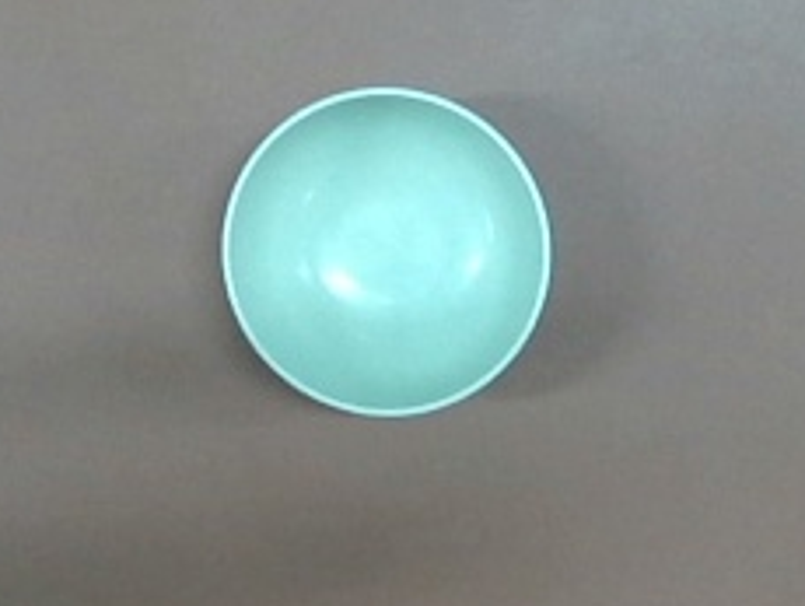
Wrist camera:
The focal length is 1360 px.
The width across the green bowl @ (383, 225) works out to 139 millimeters.
Looking through the camera, the green bowl @ (383, 225) is about 605 millimeters away.
